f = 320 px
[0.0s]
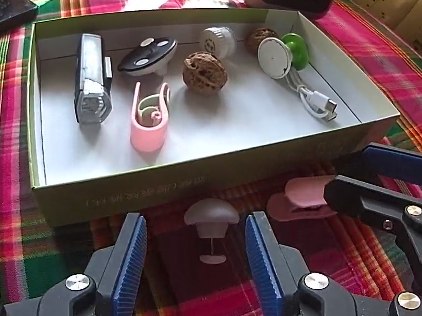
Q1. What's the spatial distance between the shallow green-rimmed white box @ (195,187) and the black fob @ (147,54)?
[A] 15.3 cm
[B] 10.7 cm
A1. B

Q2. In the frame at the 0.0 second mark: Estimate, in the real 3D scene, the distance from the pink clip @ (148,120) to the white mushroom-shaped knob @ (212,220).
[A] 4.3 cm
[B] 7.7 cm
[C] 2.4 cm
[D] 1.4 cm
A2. B

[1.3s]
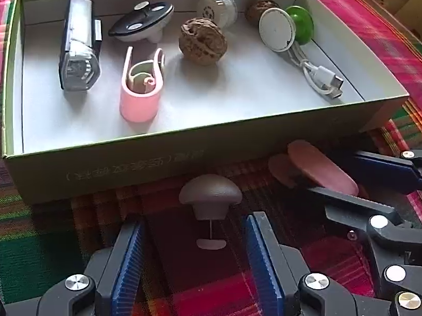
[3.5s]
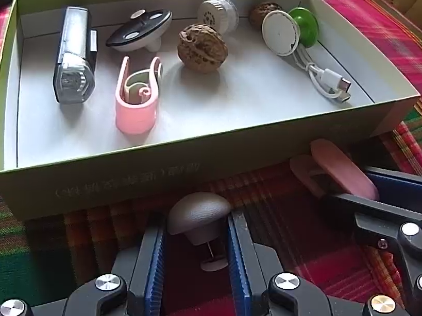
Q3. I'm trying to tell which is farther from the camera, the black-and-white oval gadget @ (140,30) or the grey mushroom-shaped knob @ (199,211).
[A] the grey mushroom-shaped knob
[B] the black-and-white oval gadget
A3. B

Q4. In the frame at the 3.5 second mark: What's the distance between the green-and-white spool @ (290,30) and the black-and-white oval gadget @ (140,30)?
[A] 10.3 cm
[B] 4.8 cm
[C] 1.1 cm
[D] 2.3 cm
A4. A

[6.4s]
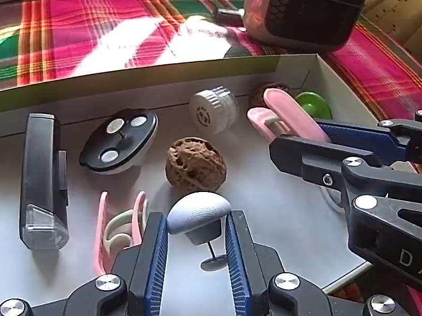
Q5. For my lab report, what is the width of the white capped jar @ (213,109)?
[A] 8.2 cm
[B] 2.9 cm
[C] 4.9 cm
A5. B

